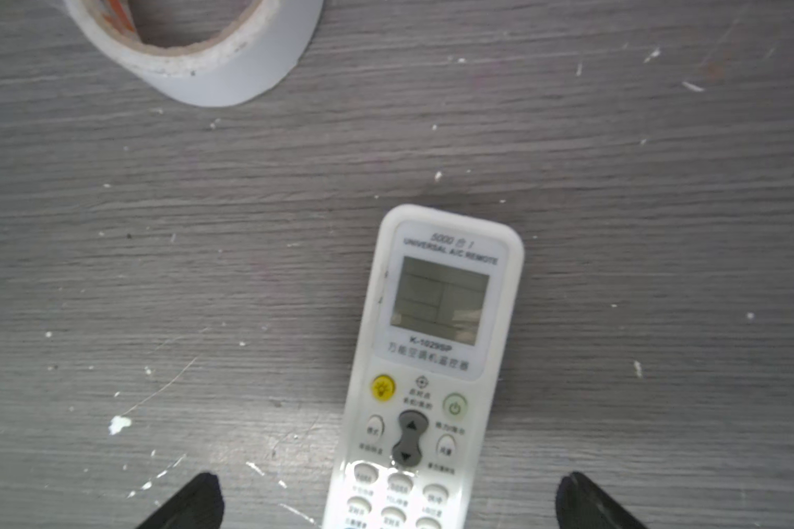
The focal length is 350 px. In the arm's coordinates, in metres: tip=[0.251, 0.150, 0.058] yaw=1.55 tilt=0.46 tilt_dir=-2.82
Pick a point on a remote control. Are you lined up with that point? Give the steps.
Remote control: at (428, 407)
Going straight down, the gripper lands at: (399, 445)
Gap right in the image ≈ 0.010 m
Gap up in the image ≈ 0.012 m
Image right, in the arm's axes = (cos(yaw), sin(yaw)) = (cos(1.55), sin(1.55)) = (0.021, 1.000)
Image up, in the arm's axes = (-sin(yaw), cos(yaw)) = (-1.000, 0.021)
Move = gap right × image right + gap up × image up = 0.010 × (0.021, 1.000) + 0.012 × (-1.000, 0.021) = (-0.012, 0.010) m
Goal = tip + move = (0.251, 0.150) + (-0.012, 0.010) = (0.239, 0.160) m
Distance to move = √((-0.012)² + 0.010²) = 0.016 m
Lined up (within 0.02 m)? 0.016 < 0.02, so yes
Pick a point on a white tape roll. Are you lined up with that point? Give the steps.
White tape roll: at (196, 51)
Going straight down, the gripper lands at: (399, 445)
Gap right in the image ≈ -0.068 m
Gap up in the image ≈ 0.126 m
Image right, in the arm's axes = (cos(yaw), sin(yaw)) = (cos(1.55), sin(1.55)) = (0.021, 1.000)
Image up, in the arm's axes = (-sin(yaw), cos(yaw)) = (-1.000, 0.021)
Move = gap right × image right + gap up × image up = -0.068 × (0.021, 1.000) + 0.126 × (-1.000, 0.021) = (-0.127, -0.065) m
Goal = tip + move = (0.251, 0.150) + (-0.127, -0.065) = (0.124, 0.085) m
Distance to move = √((-0.127)² + (-0.065)²) = 0.143 m
Lined up (within 0.02 m)? 0.143 ≥ 0.02, so no
